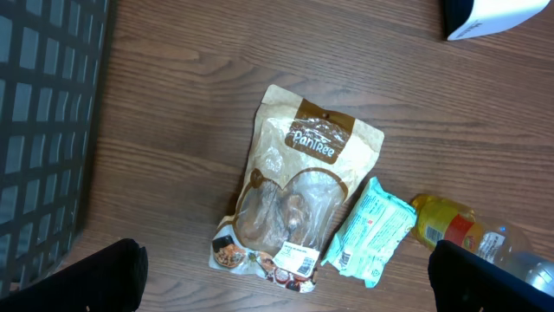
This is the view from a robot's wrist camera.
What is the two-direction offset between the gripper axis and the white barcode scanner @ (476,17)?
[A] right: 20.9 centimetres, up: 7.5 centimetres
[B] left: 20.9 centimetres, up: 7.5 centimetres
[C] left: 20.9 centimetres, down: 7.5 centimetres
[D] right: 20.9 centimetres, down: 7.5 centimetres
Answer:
A
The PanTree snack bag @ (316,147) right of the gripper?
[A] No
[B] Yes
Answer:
B
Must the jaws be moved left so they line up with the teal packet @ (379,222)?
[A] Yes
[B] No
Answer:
B
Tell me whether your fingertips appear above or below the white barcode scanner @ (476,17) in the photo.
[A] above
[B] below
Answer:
B
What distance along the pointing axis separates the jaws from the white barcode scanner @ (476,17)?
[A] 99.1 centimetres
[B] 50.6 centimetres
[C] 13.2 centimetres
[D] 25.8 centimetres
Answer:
D
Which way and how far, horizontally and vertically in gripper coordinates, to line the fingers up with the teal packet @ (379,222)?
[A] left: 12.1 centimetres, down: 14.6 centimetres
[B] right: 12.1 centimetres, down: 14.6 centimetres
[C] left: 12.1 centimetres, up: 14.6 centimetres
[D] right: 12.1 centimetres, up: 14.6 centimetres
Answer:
B
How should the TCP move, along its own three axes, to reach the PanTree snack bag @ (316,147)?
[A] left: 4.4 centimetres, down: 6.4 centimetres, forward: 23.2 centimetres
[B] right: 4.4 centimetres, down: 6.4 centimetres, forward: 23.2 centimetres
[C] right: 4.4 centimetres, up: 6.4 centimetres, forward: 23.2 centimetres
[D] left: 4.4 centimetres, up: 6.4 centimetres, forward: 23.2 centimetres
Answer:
B
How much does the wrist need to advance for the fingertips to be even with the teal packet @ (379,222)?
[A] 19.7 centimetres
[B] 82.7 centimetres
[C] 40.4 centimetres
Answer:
A
